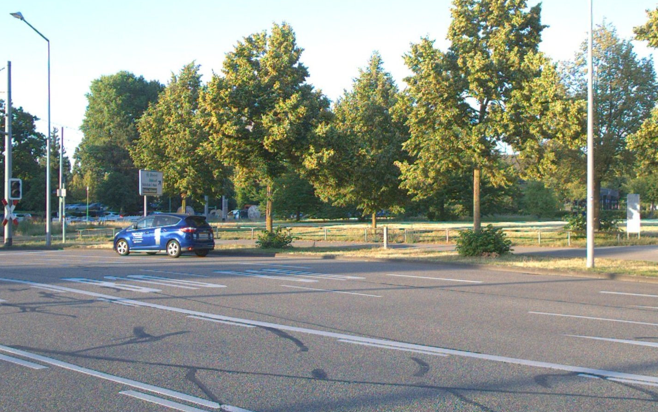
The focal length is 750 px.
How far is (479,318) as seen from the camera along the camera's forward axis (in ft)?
38.0

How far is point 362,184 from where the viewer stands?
122ft

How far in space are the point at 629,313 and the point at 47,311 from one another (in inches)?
372

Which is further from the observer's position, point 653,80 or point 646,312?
point 653,80

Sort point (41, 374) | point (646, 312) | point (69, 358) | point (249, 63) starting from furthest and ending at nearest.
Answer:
point (249, 63) > point (646, 312) > point (69, 358) > point (41, 374)

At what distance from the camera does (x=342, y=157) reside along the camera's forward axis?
33212 millimetres

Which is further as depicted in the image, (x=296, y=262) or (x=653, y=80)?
(x=653, y=80)

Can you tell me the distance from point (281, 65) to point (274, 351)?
80.2ft

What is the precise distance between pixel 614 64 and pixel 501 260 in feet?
38.0

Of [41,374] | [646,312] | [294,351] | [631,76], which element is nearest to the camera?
[41,374]

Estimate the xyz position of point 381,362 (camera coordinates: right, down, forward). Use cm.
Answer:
(55, 157, 792)

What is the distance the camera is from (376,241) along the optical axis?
37.0 meters

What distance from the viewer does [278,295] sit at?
47.5ft

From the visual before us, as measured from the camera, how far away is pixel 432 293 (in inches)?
605

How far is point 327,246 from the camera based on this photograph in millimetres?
33875

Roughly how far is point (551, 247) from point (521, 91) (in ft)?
27.4

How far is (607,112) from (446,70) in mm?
11846

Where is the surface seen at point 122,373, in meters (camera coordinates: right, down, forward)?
(-2.02, 1.56, 7.29)

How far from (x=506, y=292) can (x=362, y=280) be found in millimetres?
3837

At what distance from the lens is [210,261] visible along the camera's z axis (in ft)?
82.0

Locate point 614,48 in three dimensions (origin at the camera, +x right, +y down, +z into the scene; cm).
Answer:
(1210, -637, 3190)

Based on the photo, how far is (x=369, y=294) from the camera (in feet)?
48.5

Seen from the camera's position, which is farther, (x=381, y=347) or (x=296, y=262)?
(x=296, y=262)
